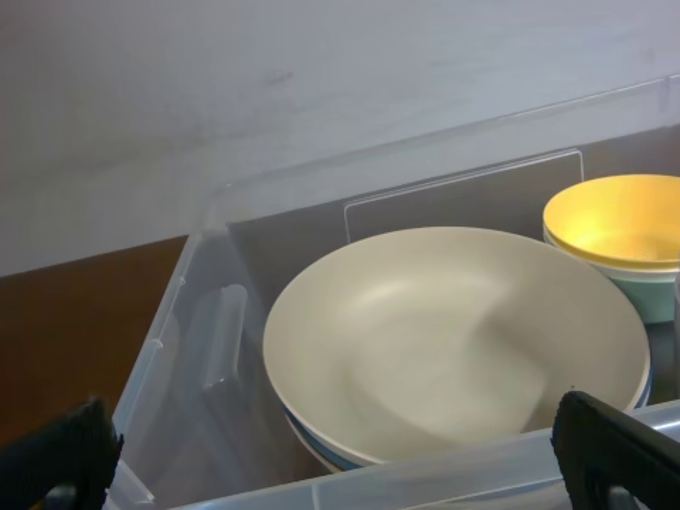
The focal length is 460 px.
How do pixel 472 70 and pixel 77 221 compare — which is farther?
pixel 77 221

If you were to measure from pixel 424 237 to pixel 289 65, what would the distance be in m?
0.319

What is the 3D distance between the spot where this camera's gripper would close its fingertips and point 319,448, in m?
0.137

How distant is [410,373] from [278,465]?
0.101 meters

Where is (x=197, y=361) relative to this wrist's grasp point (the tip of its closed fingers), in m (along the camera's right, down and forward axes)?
(-0.070, 0.019, 0.134)

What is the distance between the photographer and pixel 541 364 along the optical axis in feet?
0.908

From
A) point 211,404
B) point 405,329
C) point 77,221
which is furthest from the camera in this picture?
point 77,221

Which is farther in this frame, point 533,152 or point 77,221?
point 77,221

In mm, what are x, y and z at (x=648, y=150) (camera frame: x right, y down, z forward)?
(246, -83, 364)

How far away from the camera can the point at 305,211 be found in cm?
36.8

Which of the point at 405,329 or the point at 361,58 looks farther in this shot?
the point at 361,58

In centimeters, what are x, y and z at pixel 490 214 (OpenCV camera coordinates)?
(12.4, -3.3, 37.7)

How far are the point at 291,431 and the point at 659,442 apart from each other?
267mm

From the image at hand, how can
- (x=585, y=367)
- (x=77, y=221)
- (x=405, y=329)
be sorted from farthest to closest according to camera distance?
1. (x=77, y=221)
2. (x=405, y=329)
3. (x=585, y=367)

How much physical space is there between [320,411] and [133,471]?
0.109 meters

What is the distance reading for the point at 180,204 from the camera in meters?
0.620

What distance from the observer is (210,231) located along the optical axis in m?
0.301

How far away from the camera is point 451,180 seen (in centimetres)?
36.2

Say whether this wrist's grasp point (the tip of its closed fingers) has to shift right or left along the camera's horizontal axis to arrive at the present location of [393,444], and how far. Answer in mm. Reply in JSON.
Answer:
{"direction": "right", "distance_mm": 29}

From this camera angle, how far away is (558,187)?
37.2cm

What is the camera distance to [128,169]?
59.4cm

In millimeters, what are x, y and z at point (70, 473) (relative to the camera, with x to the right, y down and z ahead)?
(-47, 38, 79)

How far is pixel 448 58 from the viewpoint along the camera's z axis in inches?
21.78

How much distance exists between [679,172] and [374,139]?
0.334 metres

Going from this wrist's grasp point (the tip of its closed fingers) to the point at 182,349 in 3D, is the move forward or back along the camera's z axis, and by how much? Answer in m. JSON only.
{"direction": "forward", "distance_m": 0.123}

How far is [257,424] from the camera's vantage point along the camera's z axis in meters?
0.285

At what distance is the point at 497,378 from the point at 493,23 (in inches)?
17.40
